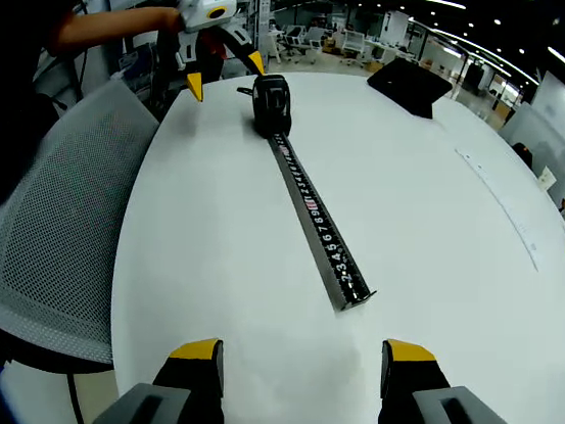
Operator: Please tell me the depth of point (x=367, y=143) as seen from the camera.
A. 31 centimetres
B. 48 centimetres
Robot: A
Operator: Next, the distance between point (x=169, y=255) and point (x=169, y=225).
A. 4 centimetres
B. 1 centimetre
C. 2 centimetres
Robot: A
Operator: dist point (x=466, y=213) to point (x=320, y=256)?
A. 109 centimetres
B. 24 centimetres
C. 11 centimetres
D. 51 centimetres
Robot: B
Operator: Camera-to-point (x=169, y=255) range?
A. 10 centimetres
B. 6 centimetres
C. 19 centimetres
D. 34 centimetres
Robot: C
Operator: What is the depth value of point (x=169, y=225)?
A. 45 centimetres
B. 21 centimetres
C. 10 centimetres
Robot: B
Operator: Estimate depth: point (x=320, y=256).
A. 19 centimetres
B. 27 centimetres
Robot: A
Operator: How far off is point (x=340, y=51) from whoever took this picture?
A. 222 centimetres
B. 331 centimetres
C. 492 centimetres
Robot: B
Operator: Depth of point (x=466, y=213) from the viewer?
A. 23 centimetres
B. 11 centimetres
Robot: A
